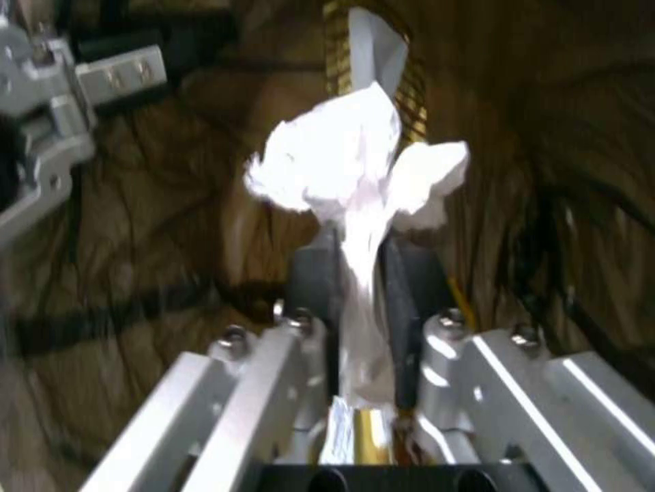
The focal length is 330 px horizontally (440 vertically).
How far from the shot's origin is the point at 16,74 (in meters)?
0.173

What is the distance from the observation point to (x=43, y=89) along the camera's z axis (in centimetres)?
17.9

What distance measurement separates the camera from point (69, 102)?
0.186 meters
